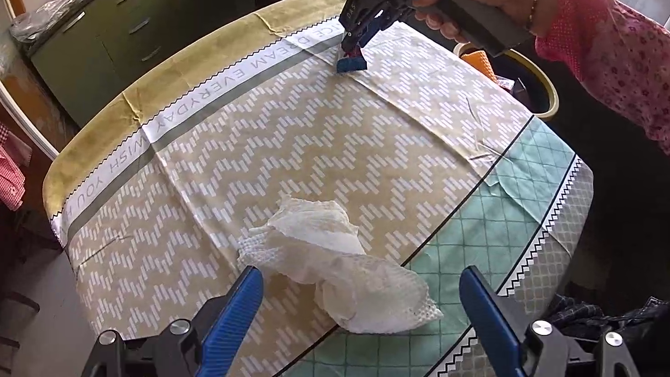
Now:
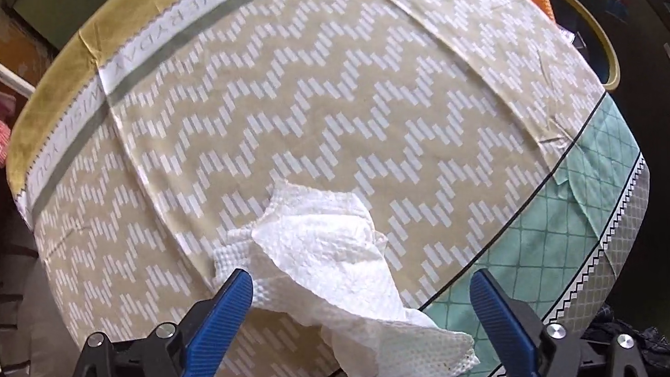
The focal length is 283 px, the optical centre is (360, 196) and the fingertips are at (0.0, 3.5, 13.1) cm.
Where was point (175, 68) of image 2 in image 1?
[208, 128]
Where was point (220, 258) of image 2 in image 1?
[243, 245]
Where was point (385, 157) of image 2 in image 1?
[354, 179]
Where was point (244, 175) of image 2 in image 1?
[261, 195]
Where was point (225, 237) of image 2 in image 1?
[246, 234]
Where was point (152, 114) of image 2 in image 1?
[192, 157]
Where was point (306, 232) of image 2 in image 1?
[302, 218]
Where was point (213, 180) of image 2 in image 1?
[239, 199]
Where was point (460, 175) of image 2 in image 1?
[407, 186]
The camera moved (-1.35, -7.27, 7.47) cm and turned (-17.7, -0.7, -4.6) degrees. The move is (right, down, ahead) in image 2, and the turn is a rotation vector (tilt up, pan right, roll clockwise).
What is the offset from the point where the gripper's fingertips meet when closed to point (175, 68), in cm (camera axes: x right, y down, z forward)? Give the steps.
In image 1: (208, 128)
Lens distortion: too large to triangulate
Depth by eye ≈ 17.4 cm
Right of the camera ≈ -14.9 cm
Down from the camera ≈ -10.3 cm
From the fingertips = (right, down, depth) − fingertips = (-14.9, -10.3, 17.4) − (0.0, 3.5, 13.1) = (-14.9, -13.8, 4.3) cm
Would closing now pinch that exact spot? no
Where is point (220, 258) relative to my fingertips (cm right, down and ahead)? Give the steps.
In image 1: (243, 245)
Lens distortion: noticeable, but triangulation still works here
With the camera's turn undone = (243, 245) rotated by (17.7, 0.7, 4.6) degrees = (247, 148)
Parallax in y = 148 − 258 = -110 px
Pixels from centre = 148 − 196 = -48 px
Depth = (focal length × move down − pixels from centre × move ahead) ÷ parallax = (283 × (-7.27) − (-48) × 7.47) ÷ (-110) = (-2057.41 − (-358.56)) ÷ (-110) = -1698.85 ÷ (-110) = 15.4 cm
Right of the camera ≈ -8.5 cm
Down from the camera ≈ 3.8 cm
From the fingertips = (right, down, depth) − fingertips = (-8.5, 3.8, 15.4) − (0.0, 3.5, 13.1) = (-8.5, 0.3, 2.3) cm
Would closing now pinch that exact spot? no
